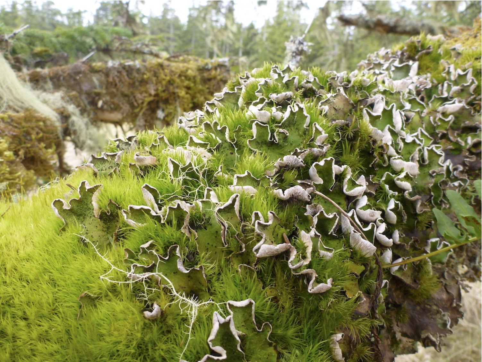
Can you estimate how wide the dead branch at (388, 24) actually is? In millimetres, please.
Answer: 69
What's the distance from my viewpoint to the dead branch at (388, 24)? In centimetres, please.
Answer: 141.2
